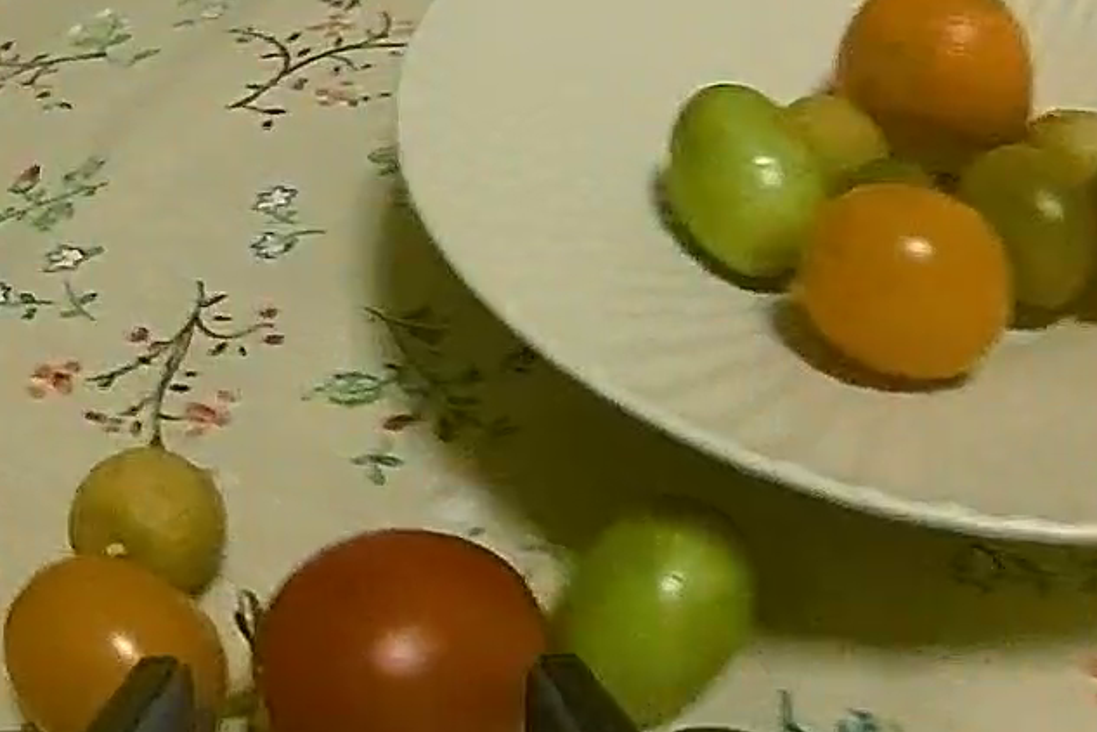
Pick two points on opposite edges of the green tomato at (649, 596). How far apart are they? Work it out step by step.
Physical span ≈ 2.6 cm
Endpoints: (592, 541), (725, 668)
Span in pixels = √((725 − 592)² + (668 − 541)²) = 184 px
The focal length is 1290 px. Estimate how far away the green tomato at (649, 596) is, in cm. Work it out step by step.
Distance from the camera = focal length × physical span / span in pixels = 1290 × 2.6 / 184 = 18.2 cm
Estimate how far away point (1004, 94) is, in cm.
22.2
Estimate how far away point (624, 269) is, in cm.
21.1
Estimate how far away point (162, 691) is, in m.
0.124
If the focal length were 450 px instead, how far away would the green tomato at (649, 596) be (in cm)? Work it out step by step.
Distance from the camera = focal length × physical span / span in pixels = 450 × 2.6 / 184 = 6.4 cm
